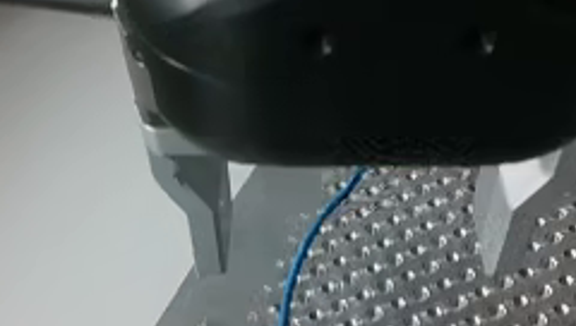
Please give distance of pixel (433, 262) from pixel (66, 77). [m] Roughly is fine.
1.7 m

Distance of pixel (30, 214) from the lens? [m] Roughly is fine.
1.6 m

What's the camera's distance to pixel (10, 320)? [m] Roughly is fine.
1.4 m

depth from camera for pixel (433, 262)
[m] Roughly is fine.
0.4 m

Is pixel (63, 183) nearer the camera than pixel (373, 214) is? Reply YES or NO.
NO

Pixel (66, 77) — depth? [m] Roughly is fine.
1.9 m

